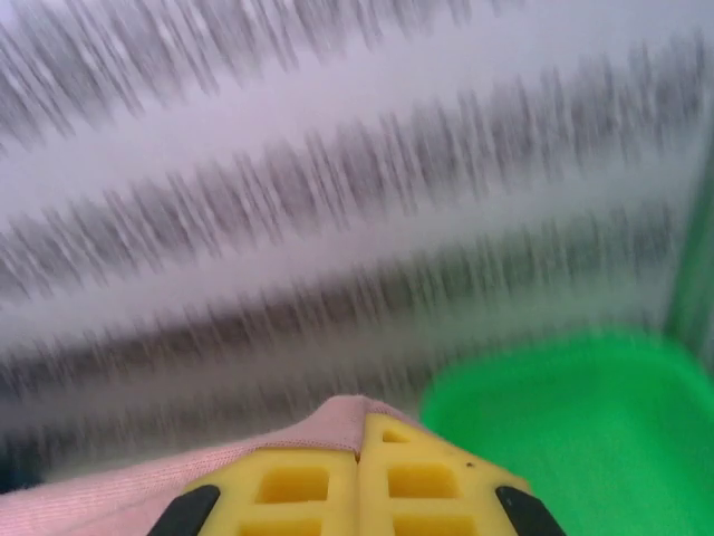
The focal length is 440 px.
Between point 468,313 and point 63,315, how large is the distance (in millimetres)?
411

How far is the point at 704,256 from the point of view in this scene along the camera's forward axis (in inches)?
15.15

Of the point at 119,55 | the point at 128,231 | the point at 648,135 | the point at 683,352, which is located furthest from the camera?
the point at 683,352

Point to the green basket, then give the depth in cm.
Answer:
[580, 436], 48.0 cm

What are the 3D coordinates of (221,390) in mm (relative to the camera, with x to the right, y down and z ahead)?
(-160, 138, 516)

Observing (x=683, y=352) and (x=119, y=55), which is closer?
(x=119, y=55)

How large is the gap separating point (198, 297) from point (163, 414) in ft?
0.678

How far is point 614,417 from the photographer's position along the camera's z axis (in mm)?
483

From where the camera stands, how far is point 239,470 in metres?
0.068

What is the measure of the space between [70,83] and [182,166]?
0.091 metres

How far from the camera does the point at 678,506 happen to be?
1.338 ft

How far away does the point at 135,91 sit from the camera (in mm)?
312

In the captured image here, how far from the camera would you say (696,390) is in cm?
39.3

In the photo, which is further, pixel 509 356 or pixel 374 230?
pixel 509 356

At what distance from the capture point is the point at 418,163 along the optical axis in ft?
1.147

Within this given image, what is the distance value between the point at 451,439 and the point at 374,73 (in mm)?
357

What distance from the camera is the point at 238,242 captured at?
15.42 inches

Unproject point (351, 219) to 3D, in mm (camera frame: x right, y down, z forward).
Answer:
(-5, -46, 379)
